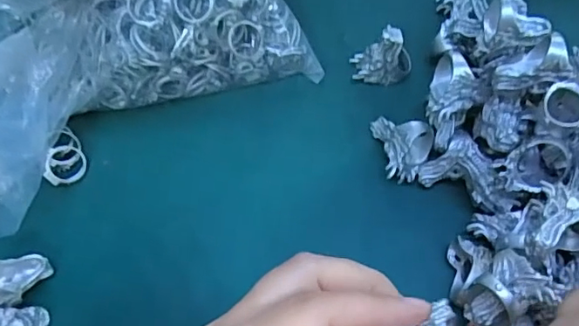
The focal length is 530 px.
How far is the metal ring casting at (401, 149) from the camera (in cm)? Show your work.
Opposite edges: (408, 121), (408, 182)
Physical span ≈ 3.5 cm
Span in pixels = 182 − 121 = 61 px
Distance from the camera = focal length × physical span ÷ span in pixels = 530 × 3.5 ÷ 61 = 30.4 cm
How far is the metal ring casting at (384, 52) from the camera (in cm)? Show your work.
Opposite edges: (349, 60), (411, 60)
Physical span ≈ 3.6 cm
Span in pixels = 411 − 349 = 62 px
Distance from the camera = focal length × physical span ÷ span in pixels = 530 × 3.6 ÷ 62 = 30.8 cm
